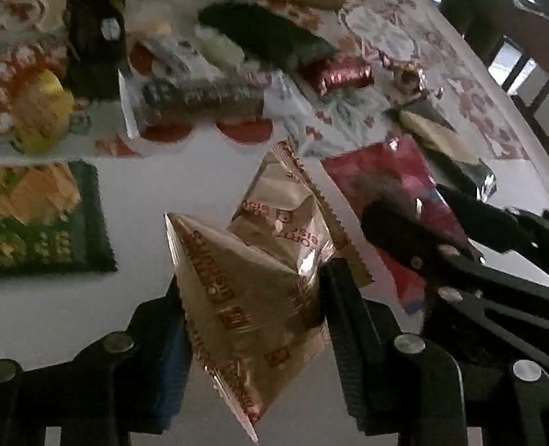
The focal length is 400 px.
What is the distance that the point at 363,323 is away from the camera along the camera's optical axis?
8.7 cm

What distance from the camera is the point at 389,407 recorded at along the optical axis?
67 millimetres

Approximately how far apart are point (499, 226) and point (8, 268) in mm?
203

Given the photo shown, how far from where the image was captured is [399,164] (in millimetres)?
186

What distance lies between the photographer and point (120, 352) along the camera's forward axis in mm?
74

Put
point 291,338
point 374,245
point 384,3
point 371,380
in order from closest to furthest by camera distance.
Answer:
point 371,380 → point 291,338 → point 374,245 → point 384,3

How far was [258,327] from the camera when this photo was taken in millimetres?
100

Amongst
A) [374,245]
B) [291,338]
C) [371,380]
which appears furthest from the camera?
[374,245]

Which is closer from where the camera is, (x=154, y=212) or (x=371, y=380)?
(x=371, y=380)

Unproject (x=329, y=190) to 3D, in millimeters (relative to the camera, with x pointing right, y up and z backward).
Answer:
(28, 17, -206)

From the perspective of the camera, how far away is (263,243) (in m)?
0.116

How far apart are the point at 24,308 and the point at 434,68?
0.357 m

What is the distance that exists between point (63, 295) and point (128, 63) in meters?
0.133

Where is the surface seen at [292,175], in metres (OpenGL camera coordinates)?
(0.006, 0.016, -0.134)

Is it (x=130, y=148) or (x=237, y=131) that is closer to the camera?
(x=130, y=148)

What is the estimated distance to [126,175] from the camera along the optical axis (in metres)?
0.169

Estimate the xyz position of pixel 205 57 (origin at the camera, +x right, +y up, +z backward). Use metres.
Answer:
(-0.040, 0.094, -0.216)

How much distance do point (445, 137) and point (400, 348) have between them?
0.212 metres

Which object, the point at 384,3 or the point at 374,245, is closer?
the point at 374,245

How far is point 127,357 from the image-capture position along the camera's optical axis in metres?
0.072

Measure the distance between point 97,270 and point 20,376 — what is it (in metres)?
0.079

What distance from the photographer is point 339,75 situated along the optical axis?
23.6cm

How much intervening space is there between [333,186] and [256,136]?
48 millimetres
